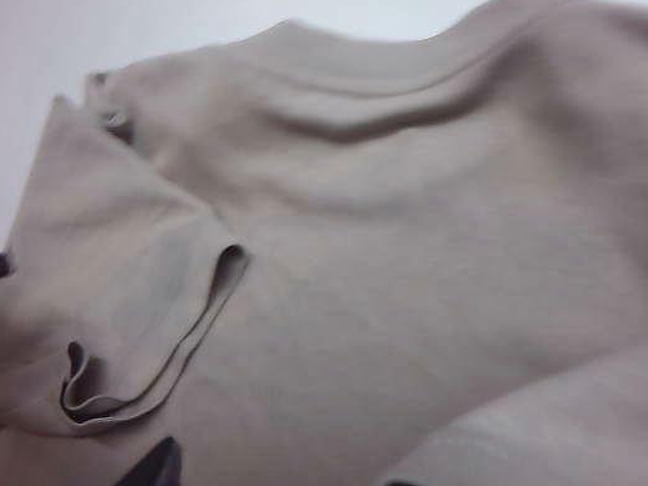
Question: If the sleeve at pixel column 135, row 300 got shoved toward the ribbed neckline at pixel column 385, row 63, would it move to the right from the camera's view?
Answer: yes

Question: After a left-right mirror of this image, would the sleeve at pixel column 135, row 300 sit in the left or right half?
Answer: right

